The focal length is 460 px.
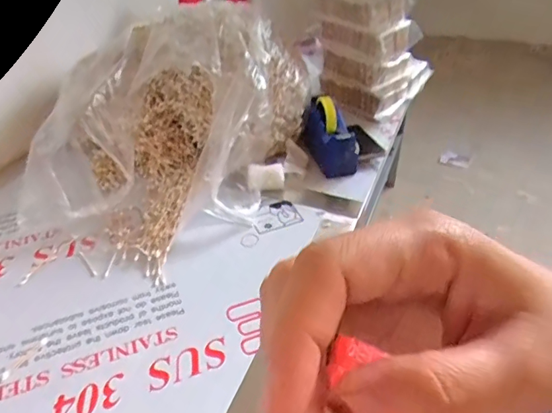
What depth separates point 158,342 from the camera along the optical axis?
2.267ft

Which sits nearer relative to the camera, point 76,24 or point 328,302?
point 328,302

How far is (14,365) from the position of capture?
666mm

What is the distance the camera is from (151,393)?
2.062 feet

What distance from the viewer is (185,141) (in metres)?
1.061

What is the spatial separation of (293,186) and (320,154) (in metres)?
0.139

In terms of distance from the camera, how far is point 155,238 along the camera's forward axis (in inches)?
33.06

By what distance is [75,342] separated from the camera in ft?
2.272

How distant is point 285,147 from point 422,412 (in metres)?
0.898

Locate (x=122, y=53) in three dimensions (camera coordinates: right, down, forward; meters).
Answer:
(-0.350, -0.350, 1.048)

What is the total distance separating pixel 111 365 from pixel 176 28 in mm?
714

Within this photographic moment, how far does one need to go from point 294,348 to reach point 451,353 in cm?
4.9

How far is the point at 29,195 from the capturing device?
849 millimetres

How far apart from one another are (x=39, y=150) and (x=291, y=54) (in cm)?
54.4

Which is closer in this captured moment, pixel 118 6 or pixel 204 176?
pixel 204 176

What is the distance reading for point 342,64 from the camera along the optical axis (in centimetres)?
130.8

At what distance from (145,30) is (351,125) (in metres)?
0.550

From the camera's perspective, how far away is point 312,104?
102.6 cm

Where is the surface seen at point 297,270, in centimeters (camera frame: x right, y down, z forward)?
(0.6, 1.9, 13.5)

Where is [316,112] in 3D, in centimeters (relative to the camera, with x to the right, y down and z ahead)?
(9.0, -21.0, 102.6)

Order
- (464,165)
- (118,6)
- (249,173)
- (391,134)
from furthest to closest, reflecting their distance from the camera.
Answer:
(464,165)
(118,6)
(391,134)
(249,173)

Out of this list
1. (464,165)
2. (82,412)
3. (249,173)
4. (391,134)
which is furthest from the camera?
(464,165)

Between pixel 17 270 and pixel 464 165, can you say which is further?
pixel 464 165
